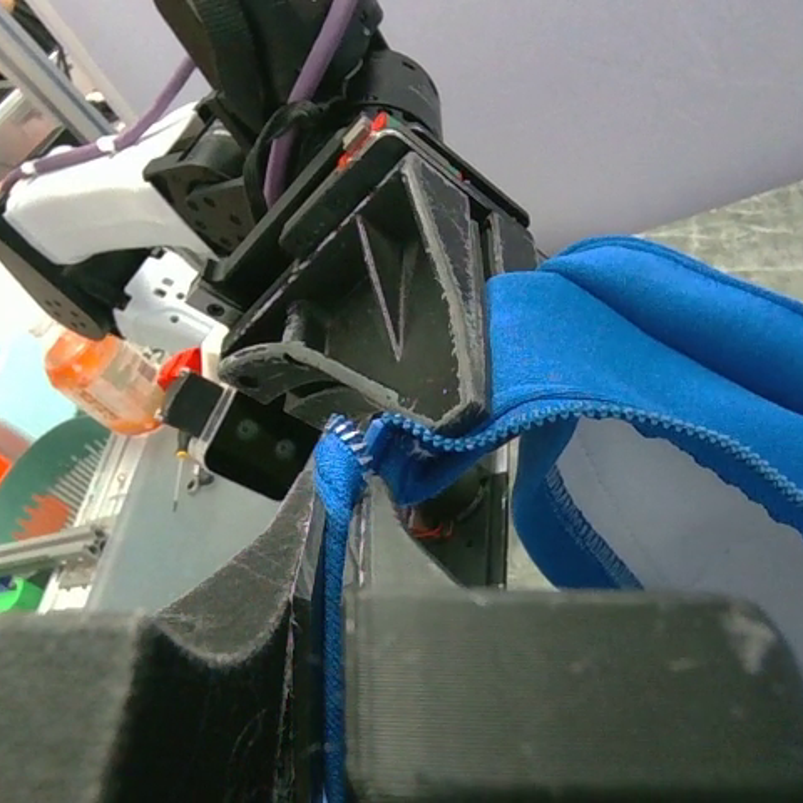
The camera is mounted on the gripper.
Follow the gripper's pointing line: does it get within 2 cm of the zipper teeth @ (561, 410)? No
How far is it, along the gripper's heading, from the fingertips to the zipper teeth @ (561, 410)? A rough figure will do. About 1 cm
